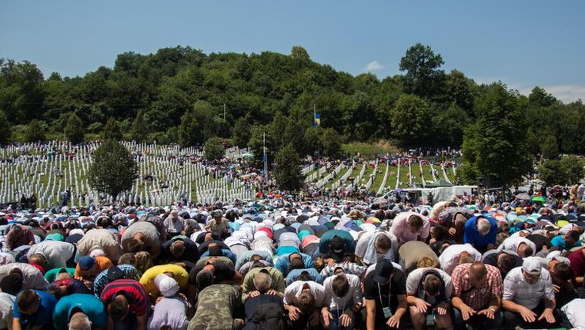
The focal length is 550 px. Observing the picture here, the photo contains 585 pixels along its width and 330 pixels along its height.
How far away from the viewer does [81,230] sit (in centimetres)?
1230

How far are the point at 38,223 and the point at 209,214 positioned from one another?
4625 mm

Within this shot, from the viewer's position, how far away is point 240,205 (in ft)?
92.5

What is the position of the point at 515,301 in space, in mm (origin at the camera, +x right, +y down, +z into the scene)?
(2955, 1812, 7149)

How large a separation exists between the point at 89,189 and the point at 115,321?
3948cm

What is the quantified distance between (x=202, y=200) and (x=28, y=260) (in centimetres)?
3116

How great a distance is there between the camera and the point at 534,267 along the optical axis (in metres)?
6.92

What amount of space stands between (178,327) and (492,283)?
4096 millimetres

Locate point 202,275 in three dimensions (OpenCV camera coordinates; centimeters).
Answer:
(-121, 150, 753)

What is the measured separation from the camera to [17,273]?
7.30 meters

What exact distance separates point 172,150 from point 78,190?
23067 mm

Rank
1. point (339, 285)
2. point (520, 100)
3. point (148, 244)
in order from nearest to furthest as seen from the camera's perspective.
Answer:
point (339, 285) < point (148, 244) < point (520, 100)

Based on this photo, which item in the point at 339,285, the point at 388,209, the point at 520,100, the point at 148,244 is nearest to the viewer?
the point at 339,285

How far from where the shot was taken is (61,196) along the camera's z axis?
130ft

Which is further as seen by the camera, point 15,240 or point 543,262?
point 15,240

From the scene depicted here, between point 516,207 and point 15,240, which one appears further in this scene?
point 516,207

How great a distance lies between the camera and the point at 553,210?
18632 mm

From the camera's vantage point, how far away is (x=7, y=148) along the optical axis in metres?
65.5

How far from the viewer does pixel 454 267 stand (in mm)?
7750

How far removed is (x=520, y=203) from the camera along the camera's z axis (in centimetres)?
2454

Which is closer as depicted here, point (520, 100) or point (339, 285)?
point (339, 285)

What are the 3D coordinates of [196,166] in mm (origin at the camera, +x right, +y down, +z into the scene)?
(-9775, 134, 56997)

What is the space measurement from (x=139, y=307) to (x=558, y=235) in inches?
296
